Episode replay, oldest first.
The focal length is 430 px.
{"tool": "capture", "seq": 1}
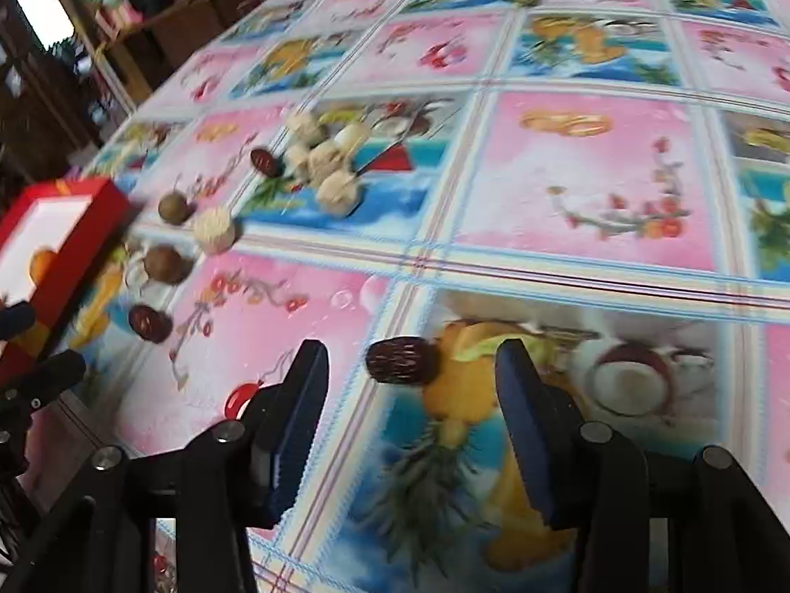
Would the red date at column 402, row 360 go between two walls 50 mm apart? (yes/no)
yes

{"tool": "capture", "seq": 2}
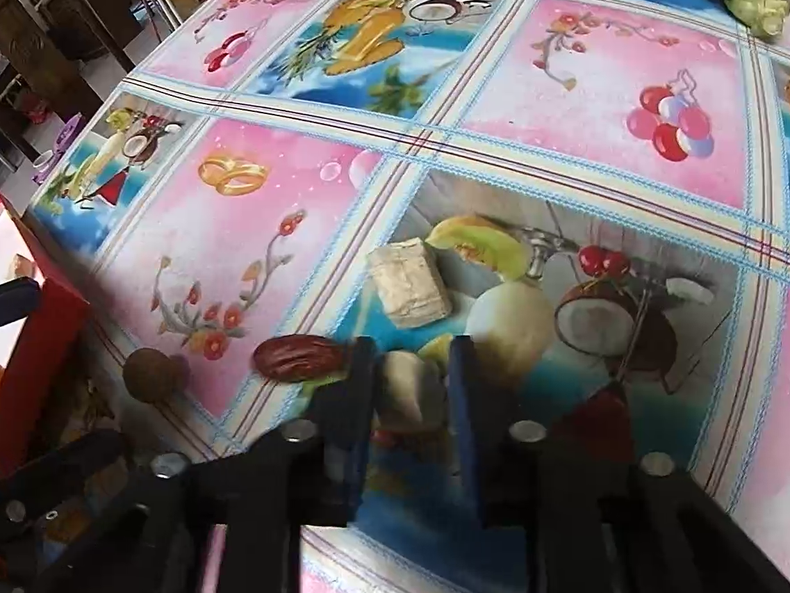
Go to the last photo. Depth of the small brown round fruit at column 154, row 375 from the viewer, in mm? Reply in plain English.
It's about 137 mm away.

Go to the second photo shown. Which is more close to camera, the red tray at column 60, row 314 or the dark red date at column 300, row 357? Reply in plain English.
The dark red date, I think.

